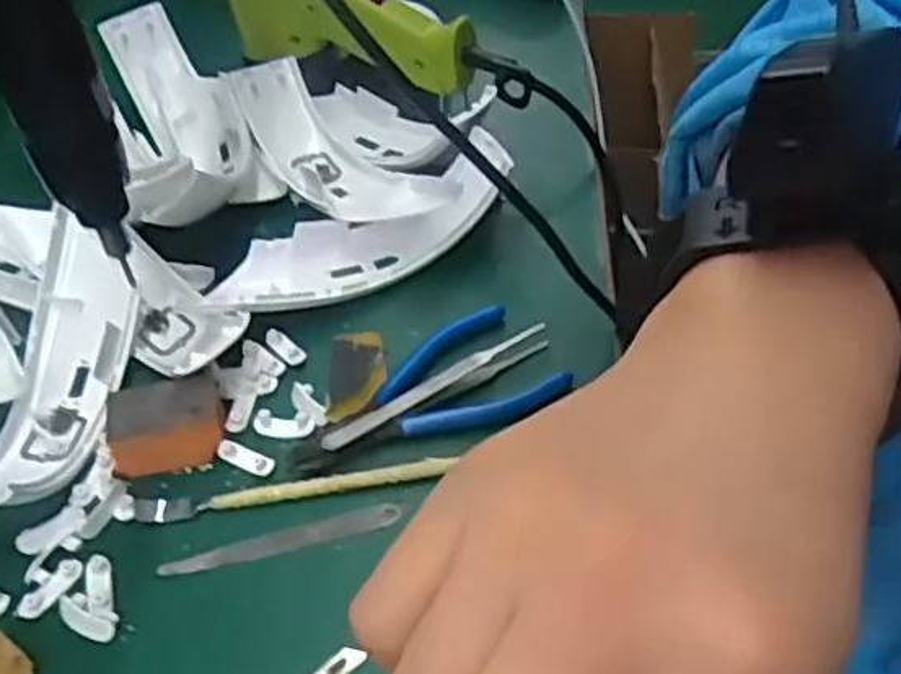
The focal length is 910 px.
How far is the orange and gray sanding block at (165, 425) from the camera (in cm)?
39.4
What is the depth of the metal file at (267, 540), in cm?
36.7
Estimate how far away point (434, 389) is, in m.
0.401
